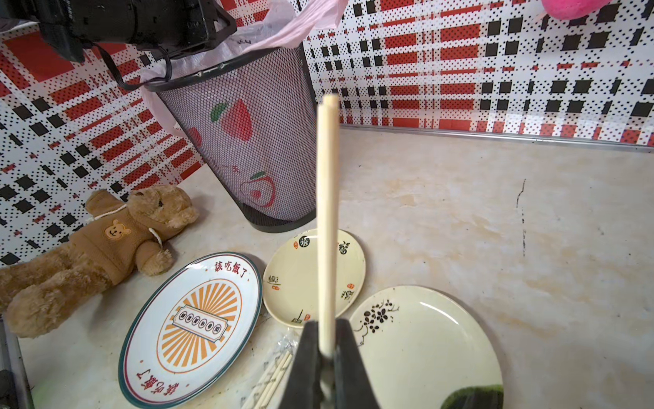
So which is further, the wastebasket at (248,129) or the flowered plate at (424,353)? Reply in plain English.

It would be the wastebasket.

How far away does the surface at (123,361) sit from the point where this was shot? Reply in plain English.

The camera is 0.340 m from the surface at (123,361).

If you measured straight from the teddy bear at (84,253) to the flowered plate at (424,353) with a ruler, what would you get? Reply in plain English.

It comes to 0.549 m.

Estimate depth: the teddy bear at (84,253). Reply in plain English.

Approximately 0.440 m.

